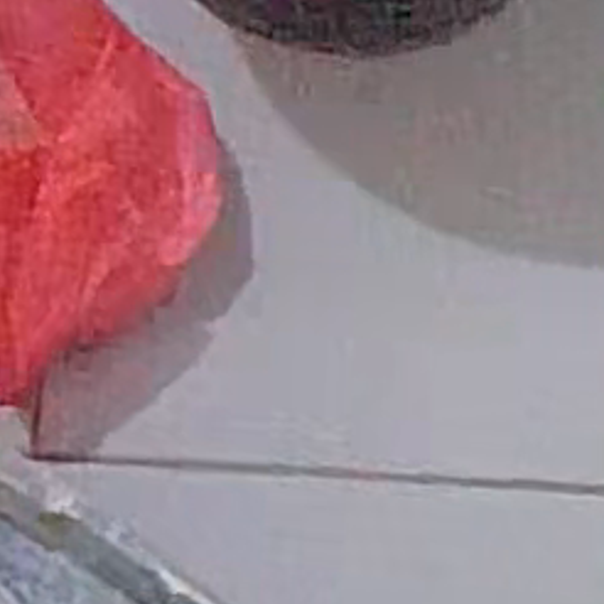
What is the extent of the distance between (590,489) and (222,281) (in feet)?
0.602

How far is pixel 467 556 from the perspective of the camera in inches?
26.48

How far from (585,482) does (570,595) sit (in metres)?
0.049

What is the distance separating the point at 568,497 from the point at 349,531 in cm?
9.6

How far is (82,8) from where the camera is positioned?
631 millimetres

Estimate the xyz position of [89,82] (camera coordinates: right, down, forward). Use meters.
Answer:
(-0.086, -0.089, 0.617)

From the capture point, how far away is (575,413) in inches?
27.02

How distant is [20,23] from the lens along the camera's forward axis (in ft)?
1.962

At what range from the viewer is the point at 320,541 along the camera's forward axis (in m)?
0.677

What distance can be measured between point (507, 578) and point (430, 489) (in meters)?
0.050

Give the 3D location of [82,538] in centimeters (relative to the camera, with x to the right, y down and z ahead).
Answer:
(-8.2, 8.8, 56.8)

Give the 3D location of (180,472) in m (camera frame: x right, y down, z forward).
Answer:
(-0.053, 0.075, 0.668)

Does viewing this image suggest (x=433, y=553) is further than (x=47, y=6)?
Yes

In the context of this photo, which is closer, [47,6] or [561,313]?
[47,6]

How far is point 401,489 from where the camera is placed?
2.211ft

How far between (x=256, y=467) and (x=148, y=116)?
160 mm

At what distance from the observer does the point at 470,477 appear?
67.4 cm

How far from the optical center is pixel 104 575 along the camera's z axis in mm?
573

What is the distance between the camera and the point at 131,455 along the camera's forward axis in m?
0.667

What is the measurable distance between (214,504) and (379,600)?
8.4 centimetres
